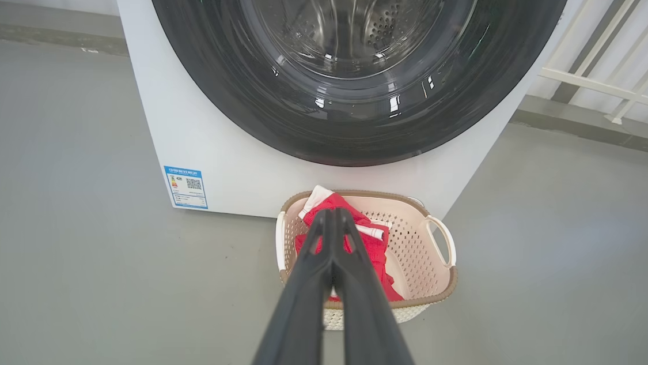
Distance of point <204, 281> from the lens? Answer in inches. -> About 19.4 inches
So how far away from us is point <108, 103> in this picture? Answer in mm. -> About 778 millimeters
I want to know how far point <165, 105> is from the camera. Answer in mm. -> About 447 millimeters
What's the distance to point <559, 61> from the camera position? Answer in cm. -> About 125.8 centimeters
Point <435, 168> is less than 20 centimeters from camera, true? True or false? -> False
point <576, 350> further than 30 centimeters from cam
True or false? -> True
